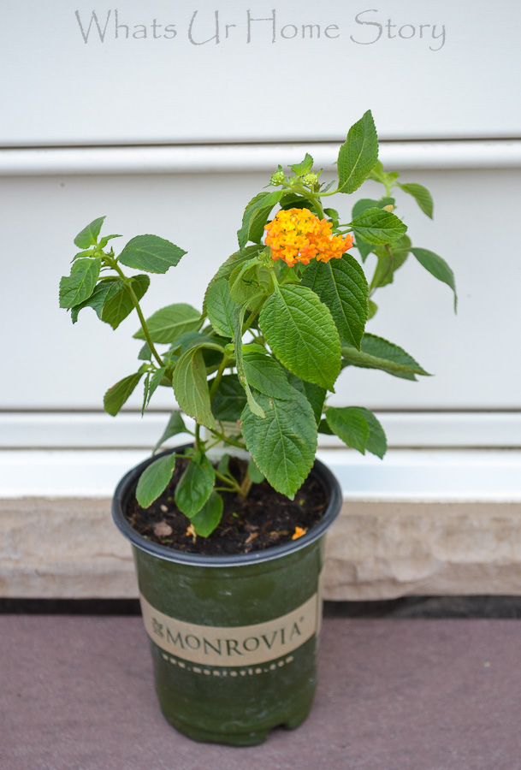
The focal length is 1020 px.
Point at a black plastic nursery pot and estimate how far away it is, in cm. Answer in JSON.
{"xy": [233, 627], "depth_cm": 57.7}
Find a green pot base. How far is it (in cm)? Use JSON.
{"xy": [236, 737], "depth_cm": 61.1}
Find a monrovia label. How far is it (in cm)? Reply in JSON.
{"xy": [232, 636], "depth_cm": 57.9}
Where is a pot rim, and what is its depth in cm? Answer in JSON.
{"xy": [228, 559], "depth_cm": 55.4}
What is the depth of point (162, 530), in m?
0.600
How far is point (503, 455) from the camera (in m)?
0.718
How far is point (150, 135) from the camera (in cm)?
63.3
